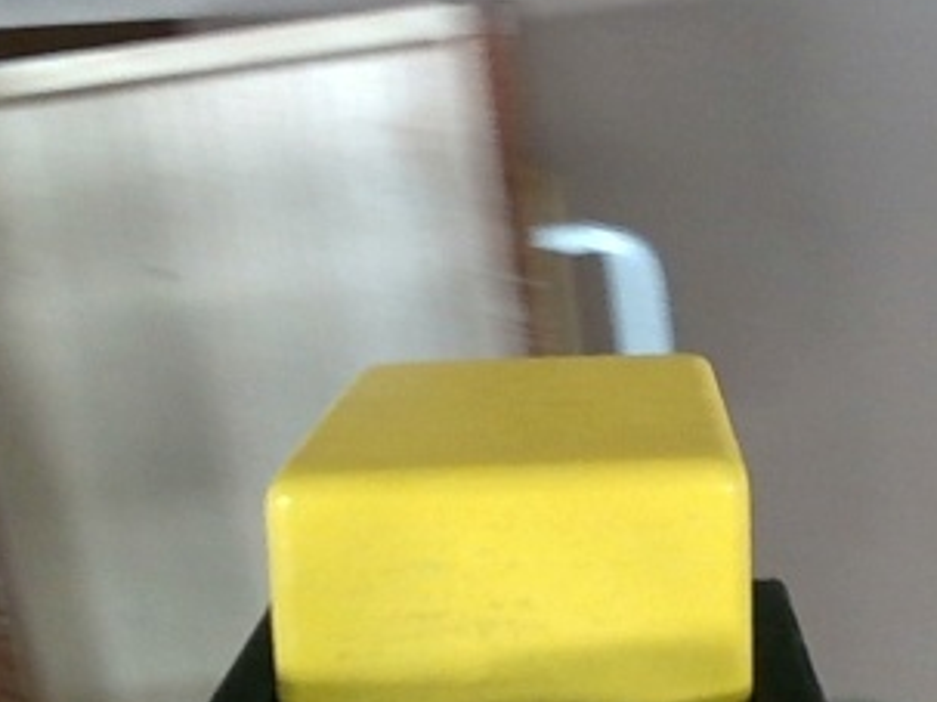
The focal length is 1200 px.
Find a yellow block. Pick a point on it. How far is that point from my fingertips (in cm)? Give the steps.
Where the fingertips would meet: at (532, 638), depth ≈ 16.4 cm
Yellow block: at (511, 539), depth ≈ 12.9 cm
Ahead = object depth - fingertip depth = 12.9 - 16.4 = -3.5 cm
Right of the fingertips ≈ 0.0 cm
Down from the fingertips ≈ -2.3 cm
Straight-line distance = √(ahead² + right² + down²) = √((-3.5)² + 0.0² + (-2.3)²) = 4.2 cm
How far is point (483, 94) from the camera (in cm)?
38.6
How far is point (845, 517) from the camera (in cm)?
54.7
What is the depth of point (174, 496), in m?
0.39
